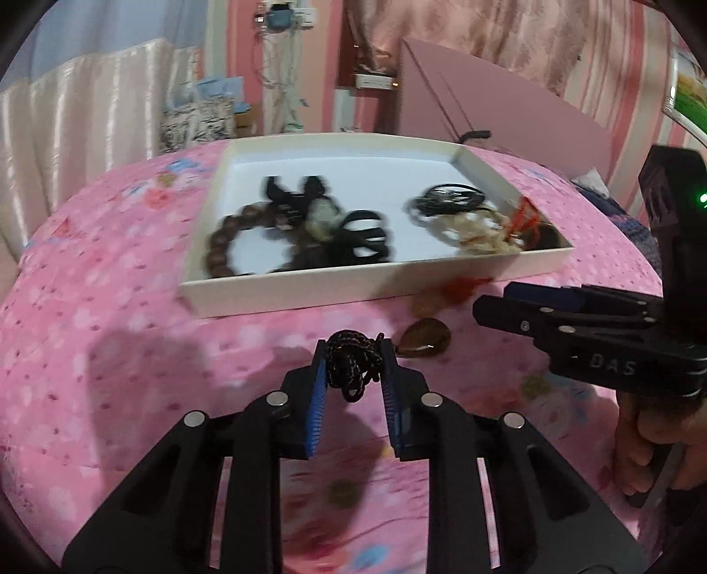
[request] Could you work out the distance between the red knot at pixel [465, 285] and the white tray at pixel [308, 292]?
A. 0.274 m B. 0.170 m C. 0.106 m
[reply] C
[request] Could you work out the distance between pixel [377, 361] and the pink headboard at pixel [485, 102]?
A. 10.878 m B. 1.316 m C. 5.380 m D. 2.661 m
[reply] B
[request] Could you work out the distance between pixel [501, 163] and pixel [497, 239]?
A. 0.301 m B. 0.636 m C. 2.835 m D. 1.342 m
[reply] A
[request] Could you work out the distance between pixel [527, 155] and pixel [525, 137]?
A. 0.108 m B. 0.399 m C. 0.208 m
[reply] A
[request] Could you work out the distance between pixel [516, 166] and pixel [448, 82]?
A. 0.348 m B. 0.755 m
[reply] B
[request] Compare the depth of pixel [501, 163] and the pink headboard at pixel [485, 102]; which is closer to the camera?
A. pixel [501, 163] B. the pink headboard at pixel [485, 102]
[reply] A
